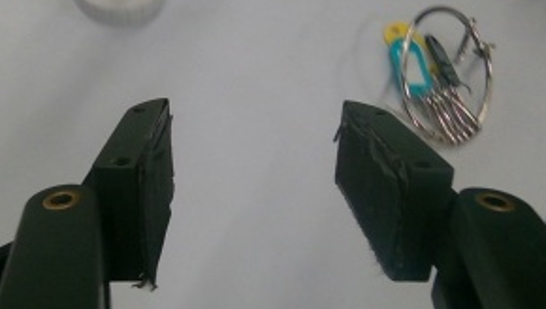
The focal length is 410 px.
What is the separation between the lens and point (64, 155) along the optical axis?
0.686 feet

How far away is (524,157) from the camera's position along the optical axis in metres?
0.299

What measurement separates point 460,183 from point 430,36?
0.107 m

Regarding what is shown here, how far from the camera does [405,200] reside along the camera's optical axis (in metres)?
0.081

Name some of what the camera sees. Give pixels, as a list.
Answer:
- key ring (441, 72)

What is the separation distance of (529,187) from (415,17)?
0.142 metres

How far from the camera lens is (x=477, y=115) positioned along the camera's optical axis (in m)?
0.298

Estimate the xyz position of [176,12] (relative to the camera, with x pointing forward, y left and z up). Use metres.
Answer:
(0.259, 0.064, 0.093)

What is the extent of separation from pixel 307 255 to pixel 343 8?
17.9 centimetres

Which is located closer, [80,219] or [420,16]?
[80,219]

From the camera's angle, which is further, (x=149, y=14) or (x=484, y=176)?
(x=484, y=176)

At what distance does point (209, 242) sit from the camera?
8.55 inches

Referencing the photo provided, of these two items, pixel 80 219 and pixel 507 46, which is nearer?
pixel 80 219

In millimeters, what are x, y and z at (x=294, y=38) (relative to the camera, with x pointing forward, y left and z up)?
(278, -14, 79)

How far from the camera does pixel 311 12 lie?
0.291m

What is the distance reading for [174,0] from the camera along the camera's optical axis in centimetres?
26.1

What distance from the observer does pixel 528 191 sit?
29.0 centimetres

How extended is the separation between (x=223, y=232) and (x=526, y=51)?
281 millimetres
